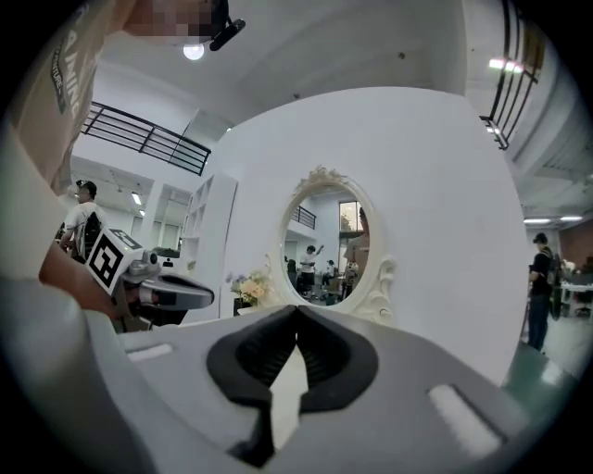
extra depth of point (252, 128) over point (372, 173): 44.5 inches
depth at point (204, 172): 124.0 inches
point (252, 128) to point (332, 131) straight line: 61.3 inches
measured distance point (204, 172) to point (251, 270): 141.4 inches
